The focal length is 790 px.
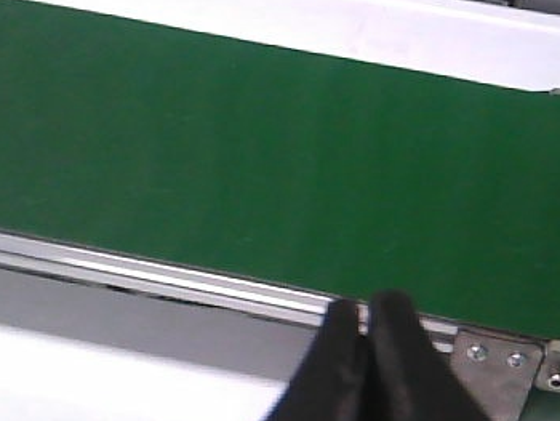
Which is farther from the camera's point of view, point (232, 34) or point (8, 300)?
point (232, 34)

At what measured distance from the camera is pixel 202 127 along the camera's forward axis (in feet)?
1.21

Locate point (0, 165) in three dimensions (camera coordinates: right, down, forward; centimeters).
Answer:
(-11.7, -2.0, 35.0)

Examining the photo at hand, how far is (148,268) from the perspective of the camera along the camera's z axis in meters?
0.32

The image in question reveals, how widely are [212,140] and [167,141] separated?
20 millimetres

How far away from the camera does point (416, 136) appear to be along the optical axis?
0.36m

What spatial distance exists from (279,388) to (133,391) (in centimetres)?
6.2

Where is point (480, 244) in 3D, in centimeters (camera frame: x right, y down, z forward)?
(8.3, 1.4, 32.3)

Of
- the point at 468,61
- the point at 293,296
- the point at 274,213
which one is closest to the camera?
the point at 293,296

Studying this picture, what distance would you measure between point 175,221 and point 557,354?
0.16m

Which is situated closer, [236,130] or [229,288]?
[229,288]

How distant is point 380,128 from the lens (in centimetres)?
36.8

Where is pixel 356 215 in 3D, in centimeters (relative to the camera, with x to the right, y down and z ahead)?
(3.2, 0.2, 33.4)

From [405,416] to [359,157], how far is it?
279 mm

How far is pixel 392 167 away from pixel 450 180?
0.03 metres

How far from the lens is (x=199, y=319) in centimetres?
38.0

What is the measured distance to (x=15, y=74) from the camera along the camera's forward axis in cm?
39.0

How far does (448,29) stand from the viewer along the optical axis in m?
0.53

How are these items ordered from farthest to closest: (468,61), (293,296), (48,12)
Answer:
(468,61) → (48,12) → (293,296)

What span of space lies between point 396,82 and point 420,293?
0.417 ft

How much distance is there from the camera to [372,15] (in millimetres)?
543

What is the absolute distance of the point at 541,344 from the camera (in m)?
0.29
